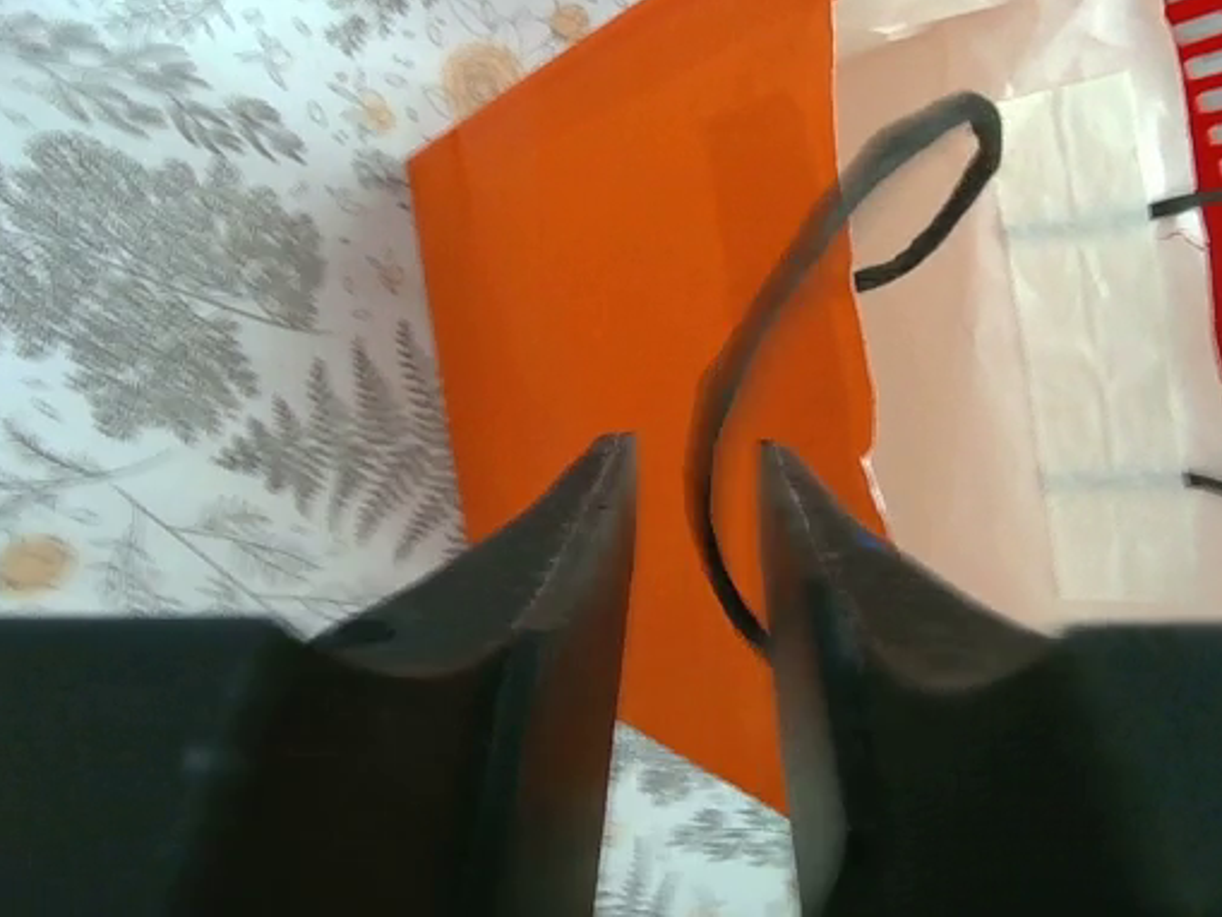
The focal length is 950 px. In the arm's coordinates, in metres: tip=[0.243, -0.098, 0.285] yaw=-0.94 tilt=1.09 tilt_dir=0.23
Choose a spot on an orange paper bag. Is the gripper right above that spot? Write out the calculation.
Orange paper bag: pixel (608, 214)
Going straight down, the gripper lands at: (289, 439)
Gap right in the image ≈ 0.043 m
Gap up in the image ≈ 0.064 m
Image right, in the arm's axes = (cos(yaw), sin(yaw)) = (cos(-0.94), sin(-0.94)) = (0.590, -0.808)
Image up, in the arm's axes = (-sin(yaw), cos(yaw)) = (0.808, 0.590)
Move = gap right · image right + gap up · image up = 0.043 · (0.590, -0.808) + 0.064 · (0.808, 0.590) = (0.077, 0.003) m
Target = tip + move = (0.243, -0.098) + (0.077, 0.003) = (0.320, -0.095) m
Length of the move = √(0.077² + 0.003²) = 0.077 m
Lined up (within 0.02 m)? 0.077 ≥ 0.02, so no
